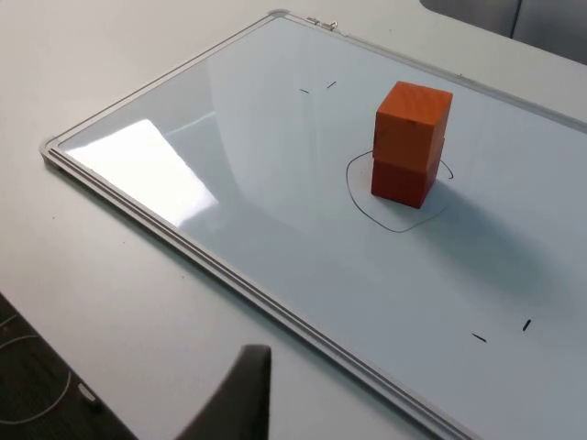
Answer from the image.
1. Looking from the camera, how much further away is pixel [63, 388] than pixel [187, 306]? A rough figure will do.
88 centimetres
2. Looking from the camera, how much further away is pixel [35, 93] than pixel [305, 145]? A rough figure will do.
9 centimetres
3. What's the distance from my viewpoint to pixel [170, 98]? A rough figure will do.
66 centimetres
